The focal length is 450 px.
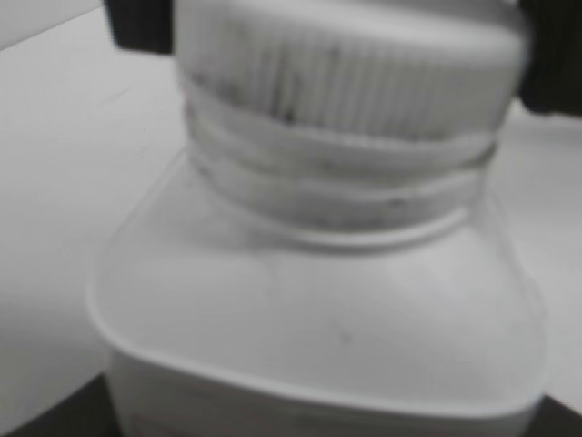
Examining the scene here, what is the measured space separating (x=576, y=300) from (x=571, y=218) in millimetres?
60

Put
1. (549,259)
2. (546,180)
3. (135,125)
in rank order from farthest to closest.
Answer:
1. (135,125)
2. (546,180)
3. (549,259)

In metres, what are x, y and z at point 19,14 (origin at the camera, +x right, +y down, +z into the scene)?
(-0.262, -0.183, 0.435)

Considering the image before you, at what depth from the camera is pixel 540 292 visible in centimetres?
18.5

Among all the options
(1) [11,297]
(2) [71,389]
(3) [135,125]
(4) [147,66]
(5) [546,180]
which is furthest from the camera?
(4) [147,66]

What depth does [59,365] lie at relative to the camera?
0.502 feet

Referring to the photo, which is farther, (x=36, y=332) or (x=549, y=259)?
(x=549, y=259)

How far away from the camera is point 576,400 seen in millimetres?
147

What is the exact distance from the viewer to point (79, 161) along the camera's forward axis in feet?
0.850

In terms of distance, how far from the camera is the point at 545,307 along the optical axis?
174 millimetres

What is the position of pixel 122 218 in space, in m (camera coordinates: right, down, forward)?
(-0.082, 0.007, 0.217)

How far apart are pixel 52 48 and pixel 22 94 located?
0.109 m

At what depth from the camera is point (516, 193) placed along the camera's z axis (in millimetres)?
243

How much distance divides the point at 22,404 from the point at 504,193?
0.234m

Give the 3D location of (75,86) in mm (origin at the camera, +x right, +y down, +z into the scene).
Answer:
(-166, -91, 349)

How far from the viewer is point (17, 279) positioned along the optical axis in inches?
7.26

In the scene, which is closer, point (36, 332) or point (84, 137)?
point (36, 332)

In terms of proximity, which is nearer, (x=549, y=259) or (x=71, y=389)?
(x=71, y=389)

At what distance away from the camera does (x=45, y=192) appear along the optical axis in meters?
0.233

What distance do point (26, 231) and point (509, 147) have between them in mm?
276

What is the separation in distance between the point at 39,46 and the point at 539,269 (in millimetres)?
448

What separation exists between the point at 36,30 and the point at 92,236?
0.358m

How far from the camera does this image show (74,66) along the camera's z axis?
381 millimetres
